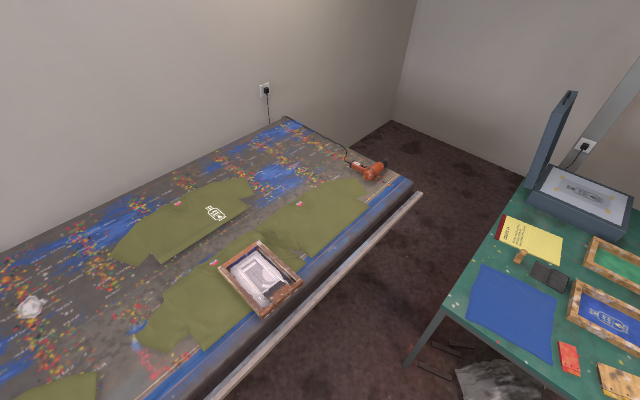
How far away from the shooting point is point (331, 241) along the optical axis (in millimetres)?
1460

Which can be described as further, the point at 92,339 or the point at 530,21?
the point at 530,21

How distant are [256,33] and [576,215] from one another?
2111 mm

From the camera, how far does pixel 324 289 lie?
1320 mm

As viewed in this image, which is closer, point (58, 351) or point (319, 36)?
point (58, 351)

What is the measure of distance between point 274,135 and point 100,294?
1337mm

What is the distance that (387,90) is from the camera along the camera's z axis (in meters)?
3.542

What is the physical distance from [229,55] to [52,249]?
4.472ft

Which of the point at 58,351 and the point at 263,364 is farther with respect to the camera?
the point at 263,364

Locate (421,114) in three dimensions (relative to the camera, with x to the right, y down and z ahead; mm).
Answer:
(1234, -1039, 3683)

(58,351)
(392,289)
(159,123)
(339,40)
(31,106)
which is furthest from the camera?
(339,40)

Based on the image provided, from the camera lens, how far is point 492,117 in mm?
3156

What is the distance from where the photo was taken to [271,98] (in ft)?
7.397

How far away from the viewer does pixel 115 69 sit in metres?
1.432

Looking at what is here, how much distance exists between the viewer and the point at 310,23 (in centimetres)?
218.0

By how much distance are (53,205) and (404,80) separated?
11.347 ft

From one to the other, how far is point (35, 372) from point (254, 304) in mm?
742

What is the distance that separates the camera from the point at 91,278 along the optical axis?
127.7 cm

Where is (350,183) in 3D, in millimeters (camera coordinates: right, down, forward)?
(177, -96, 1763)

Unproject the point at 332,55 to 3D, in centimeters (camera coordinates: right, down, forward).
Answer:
(10.4, -120.4, 252.5)

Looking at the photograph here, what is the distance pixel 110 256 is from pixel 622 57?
3.640 meters

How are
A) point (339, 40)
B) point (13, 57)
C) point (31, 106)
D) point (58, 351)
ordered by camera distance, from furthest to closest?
point (339, 40)
point (31, 106)
point (13, 57)
point (58, 351)

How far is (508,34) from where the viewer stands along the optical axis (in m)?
2.715
